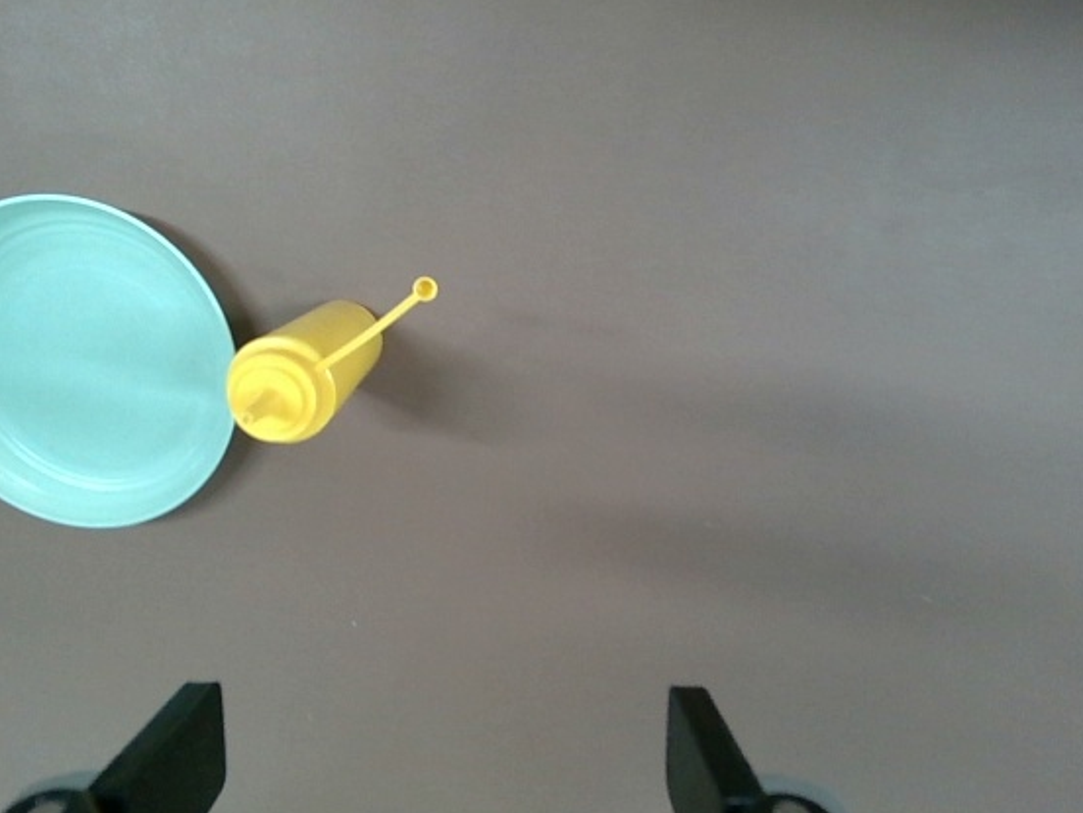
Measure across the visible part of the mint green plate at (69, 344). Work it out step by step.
True size: about 19.7 cm
Edges: (68, 197), (68, 523)
Size in the image = 523 - 197 = 326 px
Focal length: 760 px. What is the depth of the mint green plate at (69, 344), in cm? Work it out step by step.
Depth = focal length * true size / size in the image = 760 * 19.7 / 326 = 45.9 cm
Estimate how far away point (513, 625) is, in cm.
50.9
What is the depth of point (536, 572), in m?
0.498
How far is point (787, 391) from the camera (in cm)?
46.1
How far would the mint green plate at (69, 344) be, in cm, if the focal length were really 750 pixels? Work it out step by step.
Depth = focal length * true size / size in the image = 750 * 19.7 / 326 = 45.3 cm
